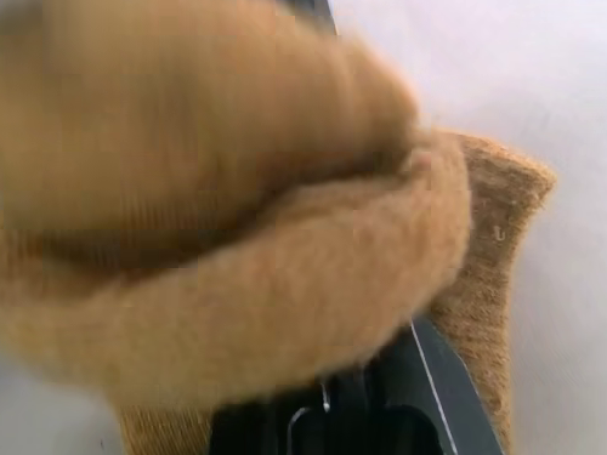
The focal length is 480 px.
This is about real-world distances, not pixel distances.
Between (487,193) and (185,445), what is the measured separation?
0.242ft

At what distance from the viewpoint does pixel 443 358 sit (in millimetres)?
66

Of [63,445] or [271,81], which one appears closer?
[271,81]

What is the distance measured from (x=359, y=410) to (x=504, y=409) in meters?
0.04

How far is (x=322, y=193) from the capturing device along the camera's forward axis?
0.06m

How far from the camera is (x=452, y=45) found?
0.464 ft

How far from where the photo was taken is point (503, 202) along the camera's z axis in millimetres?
100

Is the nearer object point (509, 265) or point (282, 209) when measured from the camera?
point (282, 209)

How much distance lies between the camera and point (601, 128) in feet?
0.42

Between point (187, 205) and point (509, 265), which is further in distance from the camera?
point (509, 265)

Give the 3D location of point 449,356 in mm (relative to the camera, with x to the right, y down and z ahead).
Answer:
(20, 17, 67)

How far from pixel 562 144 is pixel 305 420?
10.2 cm

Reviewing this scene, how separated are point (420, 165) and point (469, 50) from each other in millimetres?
90

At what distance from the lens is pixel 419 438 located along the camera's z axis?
0.06 m

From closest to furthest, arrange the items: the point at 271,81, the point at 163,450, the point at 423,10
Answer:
1. the point at 271,81
2. the point at 163,450
3. the point at 423,10

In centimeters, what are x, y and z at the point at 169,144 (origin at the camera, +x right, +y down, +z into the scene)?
(-1.6, -1.0, 5.5)

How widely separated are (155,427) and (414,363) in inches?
1.72

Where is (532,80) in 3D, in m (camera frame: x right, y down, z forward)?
(0.063, -0.041, 0.135)

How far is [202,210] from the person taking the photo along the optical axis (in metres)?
0.06

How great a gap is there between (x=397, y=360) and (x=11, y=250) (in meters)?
0.05

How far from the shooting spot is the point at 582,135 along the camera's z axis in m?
0.13

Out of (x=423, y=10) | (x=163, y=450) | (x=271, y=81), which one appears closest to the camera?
(x=271, y=81)

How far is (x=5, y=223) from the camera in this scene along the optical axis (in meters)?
0.06
